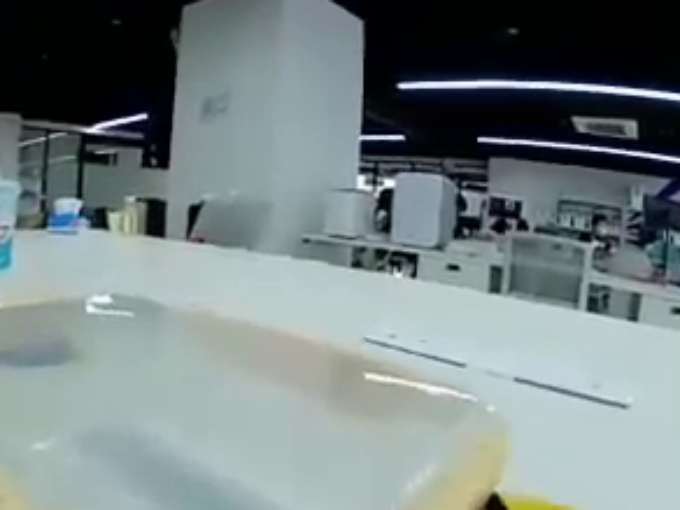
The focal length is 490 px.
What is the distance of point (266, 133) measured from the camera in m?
3.055

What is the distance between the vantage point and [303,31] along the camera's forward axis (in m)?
3.198

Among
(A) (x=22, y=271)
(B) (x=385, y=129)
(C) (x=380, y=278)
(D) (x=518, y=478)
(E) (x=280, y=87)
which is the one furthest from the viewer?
(B) (x=385, y=129)

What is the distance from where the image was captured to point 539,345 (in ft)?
1.909

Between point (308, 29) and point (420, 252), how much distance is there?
183.8 centimetres

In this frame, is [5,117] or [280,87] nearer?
[280,87]

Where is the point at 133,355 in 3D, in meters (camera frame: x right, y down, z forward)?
(-0.099, 0.049, 0.221)

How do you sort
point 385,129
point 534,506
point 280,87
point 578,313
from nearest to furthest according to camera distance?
point 534,506 < point 578,313 < point 280,87 < point 385,129

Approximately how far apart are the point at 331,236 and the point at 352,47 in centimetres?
177.5

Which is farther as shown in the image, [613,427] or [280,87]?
[280,87]

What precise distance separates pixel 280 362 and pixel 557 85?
199.06 inches

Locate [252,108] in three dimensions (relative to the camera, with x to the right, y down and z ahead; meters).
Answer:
(-0.538, -0.970, 3.106)

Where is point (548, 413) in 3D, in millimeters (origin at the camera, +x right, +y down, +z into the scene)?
(170, 116, 349)

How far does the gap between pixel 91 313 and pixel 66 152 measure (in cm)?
587.1

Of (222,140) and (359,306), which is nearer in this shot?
(359,306)

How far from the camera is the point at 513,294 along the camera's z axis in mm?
2249

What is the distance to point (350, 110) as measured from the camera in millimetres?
3678

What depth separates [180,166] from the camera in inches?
136.13

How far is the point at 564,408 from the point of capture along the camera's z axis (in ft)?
1.184

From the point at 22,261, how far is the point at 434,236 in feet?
6.882

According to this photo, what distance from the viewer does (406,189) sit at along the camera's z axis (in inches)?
105.02

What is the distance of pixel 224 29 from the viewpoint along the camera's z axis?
3.267m

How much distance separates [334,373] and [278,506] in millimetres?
67
